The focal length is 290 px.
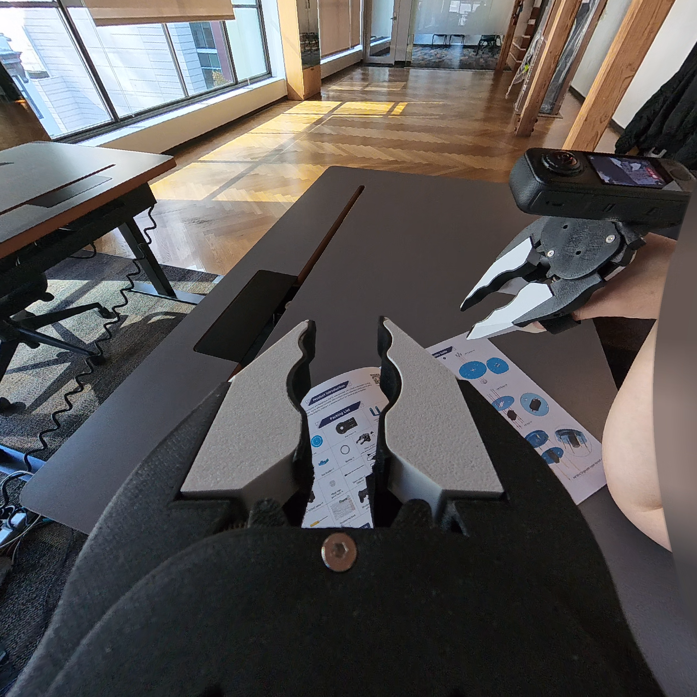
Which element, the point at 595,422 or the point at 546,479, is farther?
the point at 595,422

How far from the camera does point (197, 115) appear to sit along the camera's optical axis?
3.67 meters

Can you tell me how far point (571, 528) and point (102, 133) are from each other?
4.43 m

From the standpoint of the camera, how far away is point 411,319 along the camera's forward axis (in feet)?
1.85

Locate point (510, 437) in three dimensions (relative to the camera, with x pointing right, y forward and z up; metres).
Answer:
(0.041, 0.075, -0.023)

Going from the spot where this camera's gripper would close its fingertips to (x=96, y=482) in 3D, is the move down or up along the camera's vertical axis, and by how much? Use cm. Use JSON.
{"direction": "down", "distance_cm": 18.4}

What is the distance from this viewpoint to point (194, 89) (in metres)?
3.92

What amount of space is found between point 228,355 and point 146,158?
48.24 inches

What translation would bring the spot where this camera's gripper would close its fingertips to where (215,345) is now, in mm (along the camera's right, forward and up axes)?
(-236, 369, -9)

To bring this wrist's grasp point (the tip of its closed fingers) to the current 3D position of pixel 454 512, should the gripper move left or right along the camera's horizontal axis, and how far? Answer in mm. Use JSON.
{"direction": "right", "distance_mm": 22}

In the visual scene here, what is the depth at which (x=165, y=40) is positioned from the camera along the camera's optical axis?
337.7 cm

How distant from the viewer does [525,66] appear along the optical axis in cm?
464.8

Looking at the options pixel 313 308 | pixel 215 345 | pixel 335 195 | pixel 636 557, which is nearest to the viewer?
pixel 636 557

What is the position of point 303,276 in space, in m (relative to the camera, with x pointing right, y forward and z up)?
(-0.103, 0.671, 0.166)

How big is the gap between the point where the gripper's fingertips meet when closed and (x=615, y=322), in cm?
75.0

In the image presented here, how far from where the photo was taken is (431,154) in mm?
3569

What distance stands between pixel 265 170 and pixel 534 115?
3.56 m

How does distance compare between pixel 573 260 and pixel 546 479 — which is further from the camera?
pixel 573 260

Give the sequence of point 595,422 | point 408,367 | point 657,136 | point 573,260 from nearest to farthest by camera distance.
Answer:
point 408,367, point 573,260, point 595,422, point 657,136

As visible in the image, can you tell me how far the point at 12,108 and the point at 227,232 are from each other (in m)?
1.47

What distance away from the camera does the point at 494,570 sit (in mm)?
48

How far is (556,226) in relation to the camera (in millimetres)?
252

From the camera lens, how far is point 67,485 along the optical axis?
36.8cm

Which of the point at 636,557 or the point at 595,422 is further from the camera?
the point at 595,422

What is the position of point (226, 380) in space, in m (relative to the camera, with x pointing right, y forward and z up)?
(-0.197, 0.473, -0.052)

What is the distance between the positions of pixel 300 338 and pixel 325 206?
0.88 metres

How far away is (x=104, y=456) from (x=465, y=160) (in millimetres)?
4163
